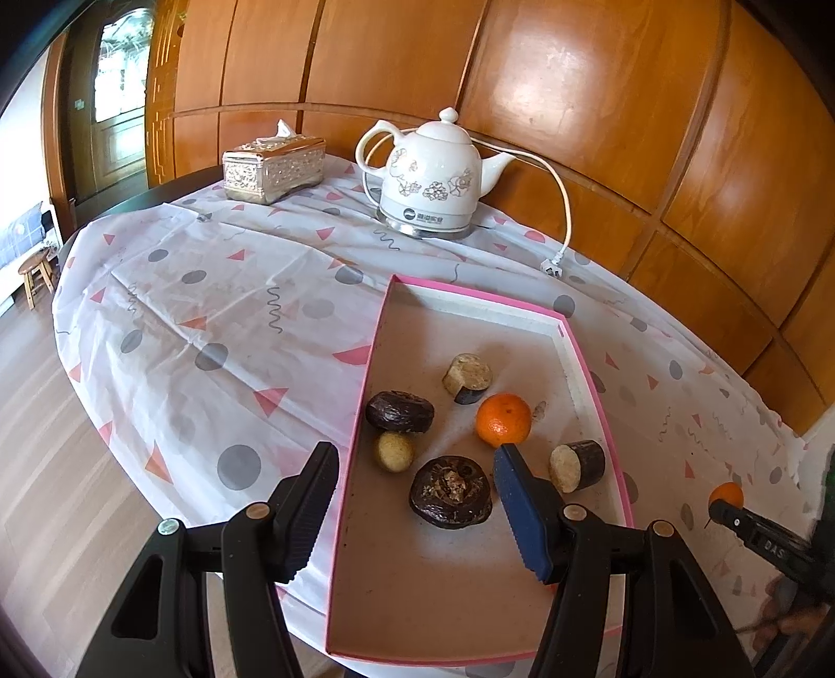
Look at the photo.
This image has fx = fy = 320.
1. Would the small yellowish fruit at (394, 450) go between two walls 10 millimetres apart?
Nope.
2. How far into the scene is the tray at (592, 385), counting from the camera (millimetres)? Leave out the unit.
246
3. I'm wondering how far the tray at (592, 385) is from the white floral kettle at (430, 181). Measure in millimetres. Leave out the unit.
325
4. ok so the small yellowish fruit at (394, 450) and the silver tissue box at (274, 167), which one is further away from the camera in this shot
silver tissue box
